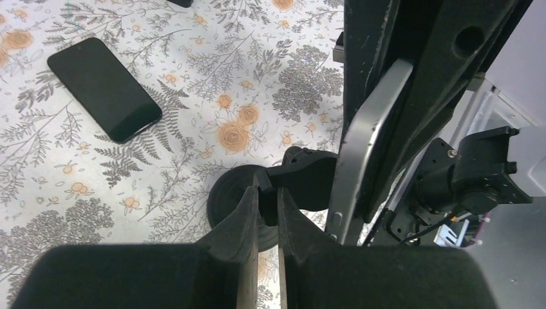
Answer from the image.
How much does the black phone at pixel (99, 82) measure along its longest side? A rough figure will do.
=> 15 cm
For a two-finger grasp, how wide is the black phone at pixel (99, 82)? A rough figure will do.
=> 7 cm
